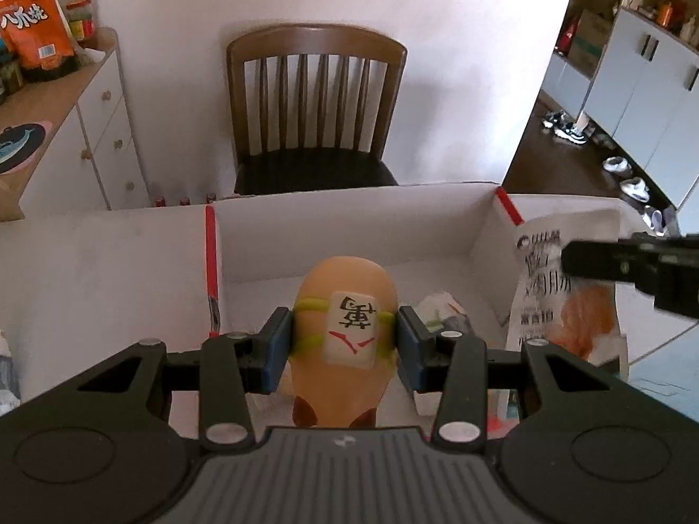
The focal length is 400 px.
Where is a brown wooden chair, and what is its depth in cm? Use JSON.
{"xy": [315, 107], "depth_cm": 106.7}
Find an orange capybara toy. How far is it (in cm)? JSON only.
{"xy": [347, 292], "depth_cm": 14.1}
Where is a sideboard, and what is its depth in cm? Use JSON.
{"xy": [55, 165], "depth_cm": 52.6}
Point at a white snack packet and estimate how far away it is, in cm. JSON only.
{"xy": [569, 292], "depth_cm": 15.4}
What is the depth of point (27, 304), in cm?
32.7
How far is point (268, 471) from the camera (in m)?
0.050
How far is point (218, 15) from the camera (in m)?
0.845
